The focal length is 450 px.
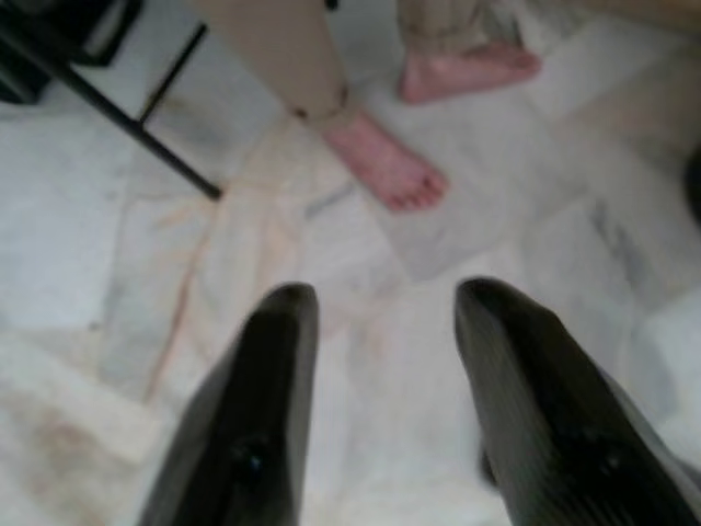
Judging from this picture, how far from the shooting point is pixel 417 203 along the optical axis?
2.275 feet

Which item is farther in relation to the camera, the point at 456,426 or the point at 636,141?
the point at 636,141

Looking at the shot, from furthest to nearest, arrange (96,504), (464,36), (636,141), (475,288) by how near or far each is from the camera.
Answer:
(636,141) > (96,504) > (464,36) > (475,288)

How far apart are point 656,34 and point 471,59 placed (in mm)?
423

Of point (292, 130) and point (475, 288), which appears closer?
point (475, 288)

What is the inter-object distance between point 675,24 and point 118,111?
0.958 metres

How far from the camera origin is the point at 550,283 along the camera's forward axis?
2.152 ft

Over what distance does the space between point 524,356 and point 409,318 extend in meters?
0.607

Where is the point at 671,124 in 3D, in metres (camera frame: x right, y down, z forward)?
(0.557, -0.246, 0.791)

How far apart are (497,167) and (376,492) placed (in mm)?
512

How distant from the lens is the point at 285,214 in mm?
725

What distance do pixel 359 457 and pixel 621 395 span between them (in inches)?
24.55

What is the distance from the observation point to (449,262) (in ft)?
2.226

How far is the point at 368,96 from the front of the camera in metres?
0.757

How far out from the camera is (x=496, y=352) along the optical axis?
74 millimetres

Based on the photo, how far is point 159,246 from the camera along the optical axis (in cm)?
74.5

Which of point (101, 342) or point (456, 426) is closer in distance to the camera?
point (456, 426)

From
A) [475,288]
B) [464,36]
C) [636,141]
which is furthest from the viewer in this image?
[636,141]

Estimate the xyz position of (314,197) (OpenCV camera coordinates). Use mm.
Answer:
(-65, -106, 725)

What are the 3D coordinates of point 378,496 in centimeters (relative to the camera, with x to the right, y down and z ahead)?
(3.2, 31.9, 61.8)

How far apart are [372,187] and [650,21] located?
2.048 ft

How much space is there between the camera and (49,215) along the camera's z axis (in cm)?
80.6

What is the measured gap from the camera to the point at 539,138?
726 millimetres
